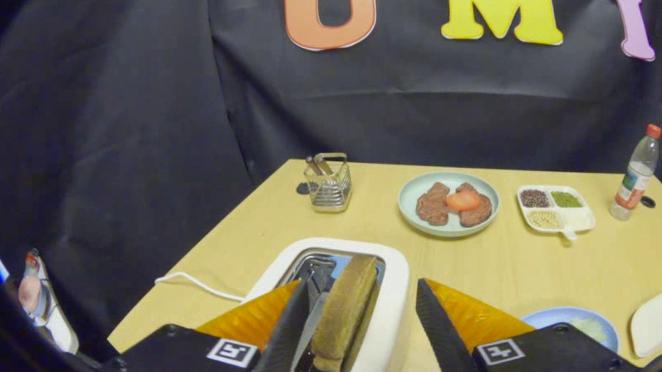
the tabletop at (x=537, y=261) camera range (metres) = 0.321
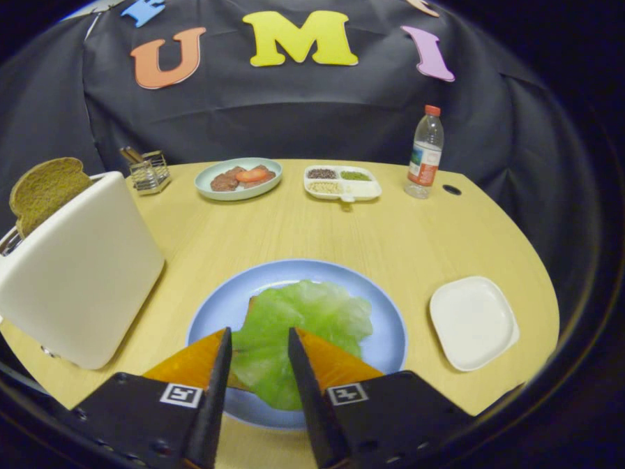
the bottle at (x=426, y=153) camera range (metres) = 0.399
